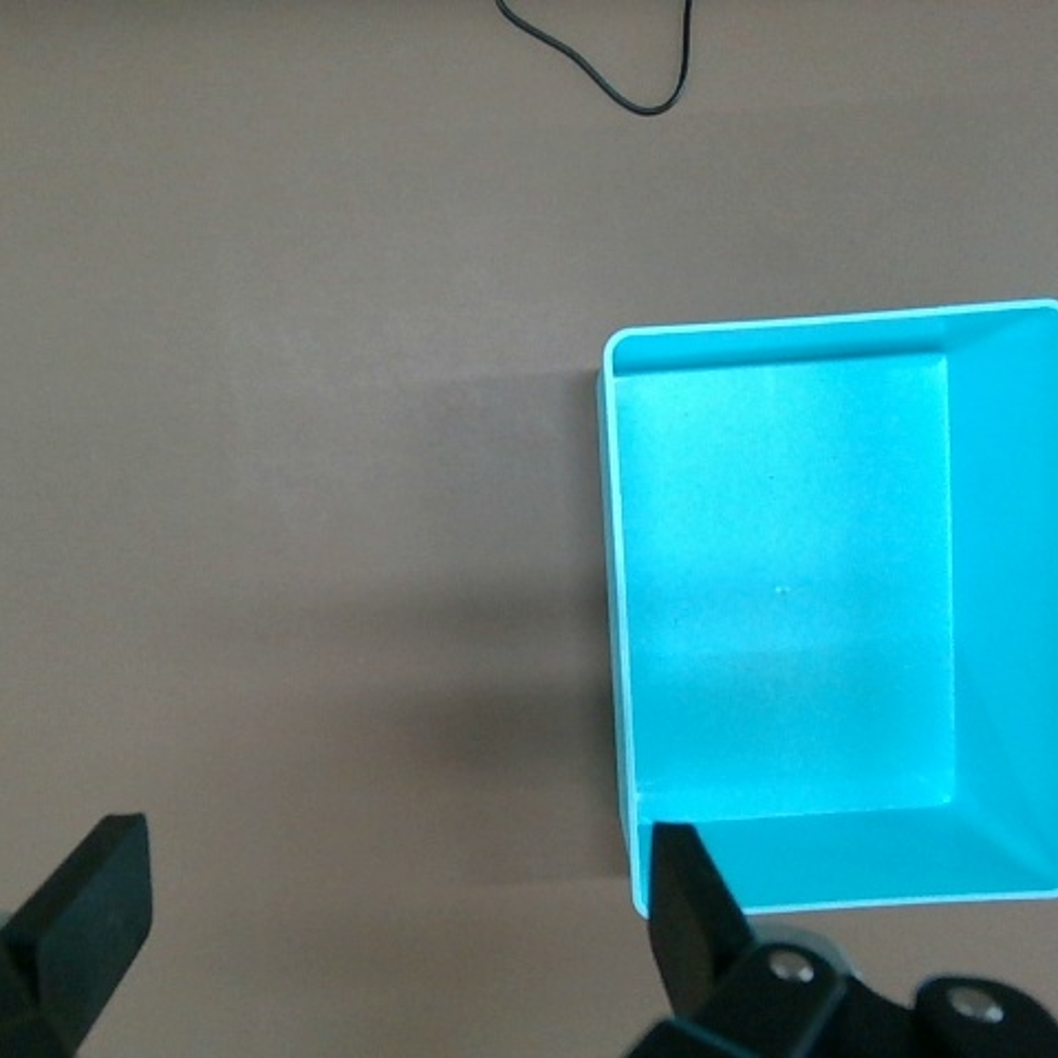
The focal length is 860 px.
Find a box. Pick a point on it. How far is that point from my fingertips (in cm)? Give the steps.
Where the fingertips would meet: pixel (407, 843), depth ≈ 16.4 cm
Box: pixel (1010, 596), depth ≈ 48.5 cm
Forward = object depth - fingertip depth = 48.5 - 16.4 = 32.1 cm
Right of the fingertips ≈ 32.4 cm
Down from the fingertips ≈ -2.3 cm
Straight-line distance = sqrt(forward^2 + right^2 + down^2) = sqrt(32.1^2 + 32.4^2 + (-2.3)^2) = 45.7 cm
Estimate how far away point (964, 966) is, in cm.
56.3
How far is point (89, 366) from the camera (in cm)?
54.2
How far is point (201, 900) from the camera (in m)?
0.570
